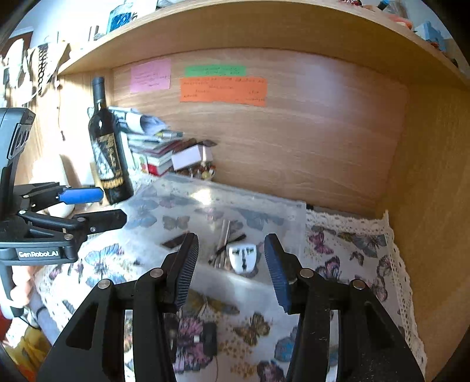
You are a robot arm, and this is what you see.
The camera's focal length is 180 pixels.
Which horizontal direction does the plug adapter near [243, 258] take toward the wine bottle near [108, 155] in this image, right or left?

left

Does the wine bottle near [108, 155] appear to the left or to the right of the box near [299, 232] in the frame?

left

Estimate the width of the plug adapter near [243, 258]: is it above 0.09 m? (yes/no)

no

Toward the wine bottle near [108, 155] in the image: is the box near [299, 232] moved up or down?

up

